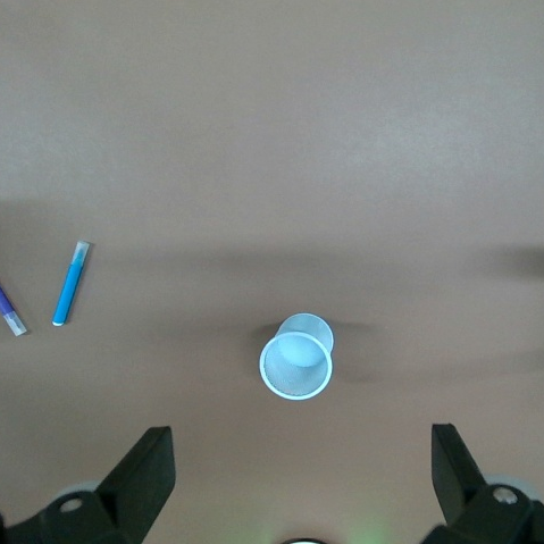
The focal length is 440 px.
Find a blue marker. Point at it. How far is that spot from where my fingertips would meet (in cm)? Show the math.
Where the fingertips would meet: at (303, 433), depth ≈ 16.4 cm
Blue marker: at (81, 253), depth ≈ 62.2 cm
Ahead = object depth - fingertip depth = 62.2 - 16.4 = 45.8 cm
Right of the fingertips ≈ -34.6 cm
Down from the fingertips ≈ -8.7 cm
Straight-line distance = √(ahead² + right² + down²) = √(45.8² + (-34.6)² + (-8.7)²) = 58.1 cm
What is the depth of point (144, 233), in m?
0.617
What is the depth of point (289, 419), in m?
0.663
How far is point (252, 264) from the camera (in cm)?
62.0
